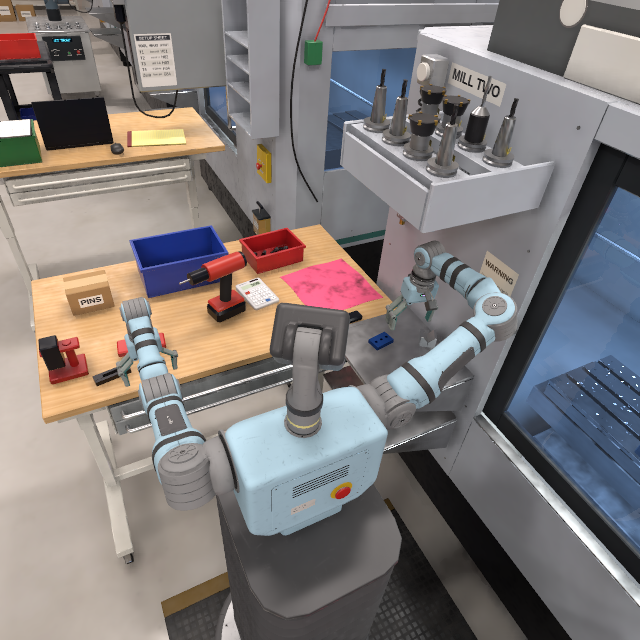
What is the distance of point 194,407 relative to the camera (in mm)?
1521

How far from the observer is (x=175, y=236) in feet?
5.838

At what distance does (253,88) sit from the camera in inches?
83.06

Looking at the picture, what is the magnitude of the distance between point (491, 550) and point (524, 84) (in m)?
1.582

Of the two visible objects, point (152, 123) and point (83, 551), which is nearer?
point (83, 551)

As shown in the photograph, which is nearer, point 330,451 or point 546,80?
point 330,451

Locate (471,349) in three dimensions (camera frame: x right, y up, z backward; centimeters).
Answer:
(31.3, -6.1, -99.3)

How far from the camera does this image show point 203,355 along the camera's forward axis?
1.481 m

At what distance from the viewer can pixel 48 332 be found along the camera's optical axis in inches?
59.68

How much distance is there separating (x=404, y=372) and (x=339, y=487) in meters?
0.260

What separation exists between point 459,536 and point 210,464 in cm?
153.1

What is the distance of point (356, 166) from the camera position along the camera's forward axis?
3.794ft

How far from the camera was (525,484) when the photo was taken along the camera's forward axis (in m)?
1.391

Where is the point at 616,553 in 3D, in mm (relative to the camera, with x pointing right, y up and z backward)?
(743, -585, -1204)

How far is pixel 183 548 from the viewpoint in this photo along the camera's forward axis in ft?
6.540

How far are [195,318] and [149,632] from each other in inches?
46.36

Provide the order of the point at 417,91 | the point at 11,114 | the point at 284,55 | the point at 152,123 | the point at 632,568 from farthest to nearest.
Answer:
the point at 11,114 > the point at 152,123 > the point at 284,55 > the point at 417,91 > the point at 632,568

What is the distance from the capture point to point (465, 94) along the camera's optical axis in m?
1.225

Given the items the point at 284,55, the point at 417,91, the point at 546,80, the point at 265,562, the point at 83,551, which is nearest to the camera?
the point at 265,562

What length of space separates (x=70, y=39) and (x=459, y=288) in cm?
625.3

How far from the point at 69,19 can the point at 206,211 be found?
3.897 m

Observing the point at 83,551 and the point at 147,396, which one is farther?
the point at 83,551

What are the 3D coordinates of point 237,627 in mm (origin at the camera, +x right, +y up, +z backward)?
(-267, -995, -1556)
